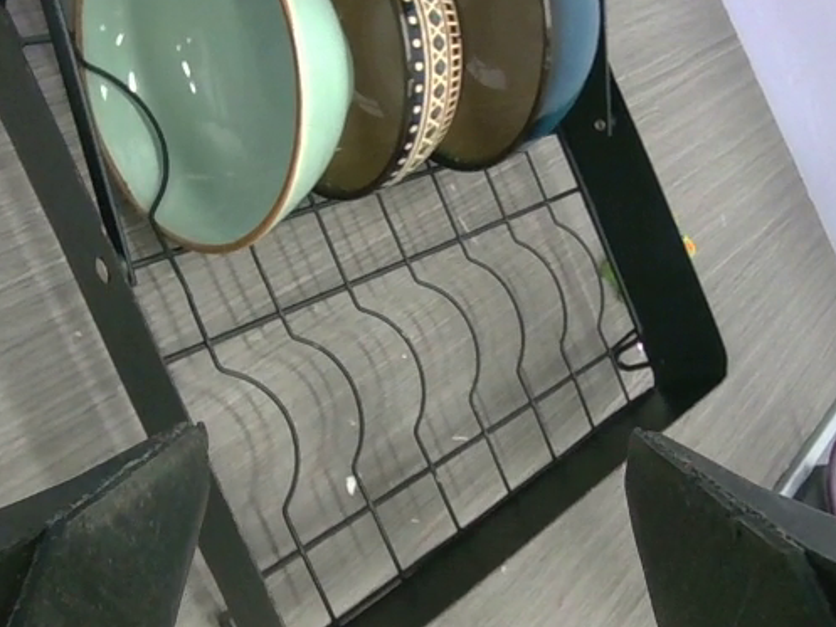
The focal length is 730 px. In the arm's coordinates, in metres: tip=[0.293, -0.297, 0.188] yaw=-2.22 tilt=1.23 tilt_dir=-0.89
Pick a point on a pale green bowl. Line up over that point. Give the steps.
Pale green bowl: pixel (206, 22)
Where the gripper would land: (176, 503)
Offset right in the image ≈ -0.027 m (measured parallel to the ground, though from here the point appears right of the landing spot)
Offset up in the image ≈ 0.159 m
Image right, in the arm's axes = (cos(yaw), sin(yaw)) = (cos(-2.22), sin(-2.22)) = (-0.605, -0.797)
Image up, in the arm's axes = (-sin(yaw), cos(yaw)) = (0.797, -0.605)
Move = offset right * image right + offset up * image up = -0.027 * (-0.605, -0.797) + 0.159 * (0.797, -0.605) = (0.143, -0.075) m
Target = tip + move = (0.293, -0.297) + (0.143, -0.075) = (0.436, -0.372) m
Distance to move = sqrt(0.143^2 + (-0.075)^2) = 0.161 m
Lined up before the move (within 0.02 m)? 0.161 >= 0.02, so no
